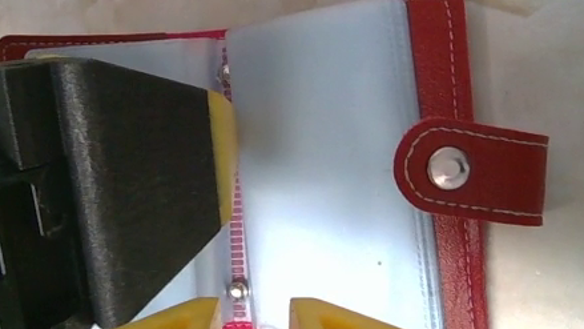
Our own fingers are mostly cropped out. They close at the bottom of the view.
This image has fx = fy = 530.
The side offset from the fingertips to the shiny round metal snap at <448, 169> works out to 4.7 cm to the right.
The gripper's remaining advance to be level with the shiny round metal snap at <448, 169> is 4.1 cm.
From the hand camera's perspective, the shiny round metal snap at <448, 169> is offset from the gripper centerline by 0.7 cm up.
